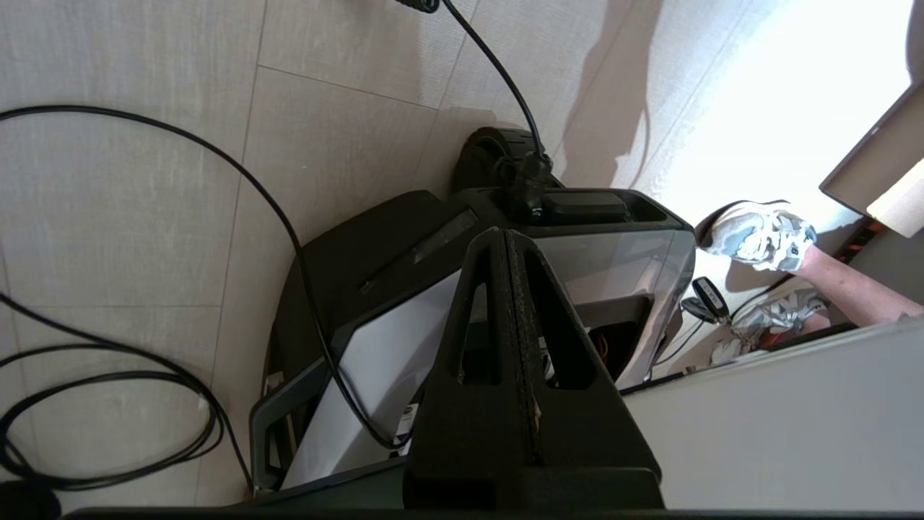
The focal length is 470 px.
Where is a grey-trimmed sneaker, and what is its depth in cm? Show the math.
Location: (752, 232)
Opposite edges: (756, 203), (756, 269)
Apparent span = 269 - 203 = 66 px
Physical span ≈ 13.3 cm
Depth = focal length × physical span / apparent span = 470 × 13.3 / 66 = 94.7 cm
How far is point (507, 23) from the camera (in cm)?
53.2
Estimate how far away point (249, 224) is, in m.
0.569
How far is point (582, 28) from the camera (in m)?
0.573
